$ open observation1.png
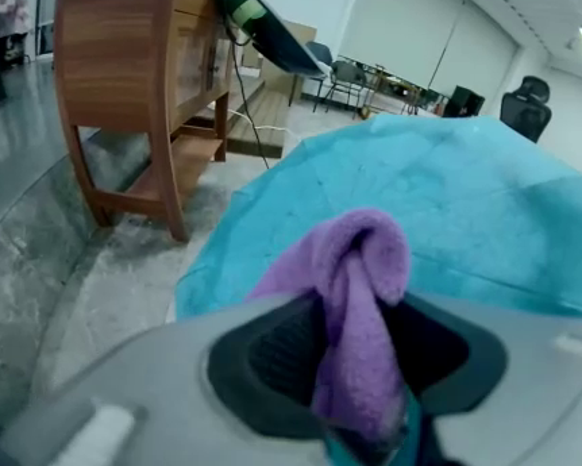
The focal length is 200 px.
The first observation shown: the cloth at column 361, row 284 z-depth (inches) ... 3.2
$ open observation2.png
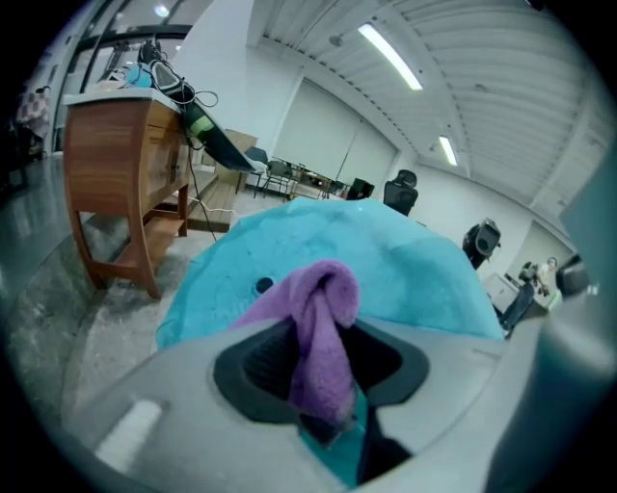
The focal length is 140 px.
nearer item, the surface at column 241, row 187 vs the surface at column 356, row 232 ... surface at column 356, row 232
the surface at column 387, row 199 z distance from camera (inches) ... 68.6
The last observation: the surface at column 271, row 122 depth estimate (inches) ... 86.4
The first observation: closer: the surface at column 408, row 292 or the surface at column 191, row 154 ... surface at column 408, row 292
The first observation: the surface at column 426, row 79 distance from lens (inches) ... 87.7
